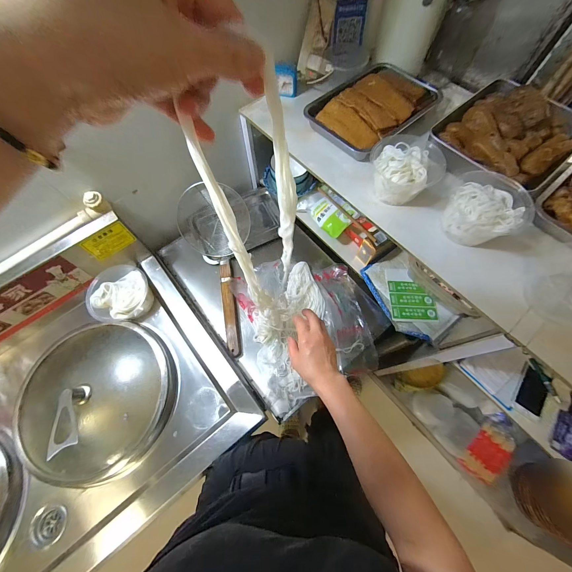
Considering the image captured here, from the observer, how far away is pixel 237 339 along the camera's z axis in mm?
676

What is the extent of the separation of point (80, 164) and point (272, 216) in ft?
1.629

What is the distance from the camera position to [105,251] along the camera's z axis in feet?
2.000

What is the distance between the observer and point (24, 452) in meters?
0.507

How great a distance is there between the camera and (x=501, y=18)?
0.558 m

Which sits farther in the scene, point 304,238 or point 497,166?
point 304,238

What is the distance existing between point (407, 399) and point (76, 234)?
4.185 ft

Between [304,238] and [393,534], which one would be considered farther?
[304,238]

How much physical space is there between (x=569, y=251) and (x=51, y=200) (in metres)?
1.055

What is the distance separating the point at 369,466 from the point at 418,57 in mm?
889

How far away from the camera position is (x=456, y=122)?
59.1 centimetres

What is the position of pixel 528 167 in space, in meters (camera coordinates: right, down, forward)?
(0.500, -0.244, 0.527)

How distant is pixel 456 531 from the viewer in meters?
1.468

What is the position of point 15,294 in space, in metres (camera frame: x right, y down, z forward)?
(-0.571, 0.018, 0.538)

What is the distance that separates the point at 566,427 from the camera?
0.569 metres

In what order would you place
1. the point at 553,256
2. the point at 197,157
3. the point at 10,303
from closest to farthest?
the point at 197,157 < the point at 553,256 < the point at 10,303

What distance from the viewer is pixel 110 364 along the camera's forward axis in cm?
56.5

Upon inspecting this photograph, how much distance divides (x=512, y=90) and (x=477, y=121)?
0.152m

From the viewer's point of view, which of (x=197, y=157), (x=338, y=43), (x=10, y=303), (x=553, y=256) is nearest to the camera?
(x=197, y=157)

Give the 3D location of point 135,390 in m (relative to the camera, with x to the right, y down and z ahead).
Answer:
(-0.321, 0.222, 0.544)

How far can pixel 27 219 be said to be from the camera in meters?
0.533

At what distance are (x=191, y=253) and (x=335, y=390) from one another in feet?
1.946

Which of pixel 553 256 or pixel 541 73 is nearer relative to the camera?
pixel 553 256
